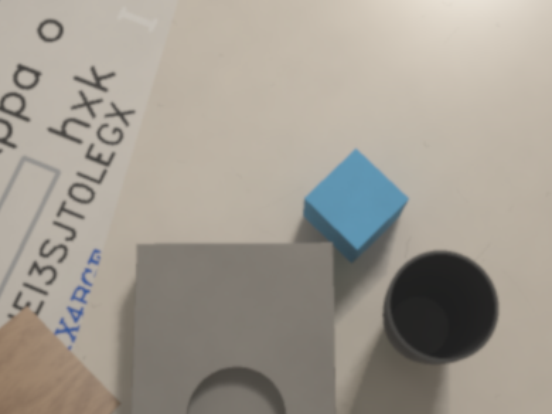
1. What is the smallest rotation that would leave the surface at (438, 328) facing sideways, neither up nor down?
roughly 90 deg
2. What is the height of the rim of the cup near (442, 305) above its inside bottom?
roughly 79 mm
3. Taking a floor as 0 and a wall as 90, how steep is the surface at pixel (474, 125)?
roughly 0 deg
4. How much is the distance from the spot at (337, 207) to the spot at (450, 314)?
roughly 87 mm
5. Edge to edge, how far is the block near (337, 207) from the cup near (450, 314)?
roughly 27 mm
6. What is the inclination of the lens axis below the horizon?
roughly 76 deg
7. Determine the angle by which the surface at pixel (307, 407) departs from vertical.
roughly 90 deg
